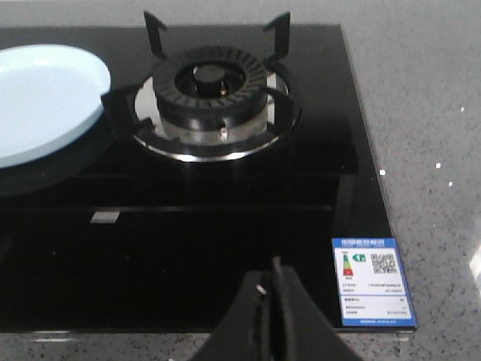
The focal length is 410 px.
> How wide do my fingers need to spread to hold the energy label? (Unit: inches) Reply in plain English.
Probably around 1.8 in.
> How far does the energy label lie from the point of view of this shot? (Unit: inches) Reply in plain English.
Its depth is about 10.9 in.
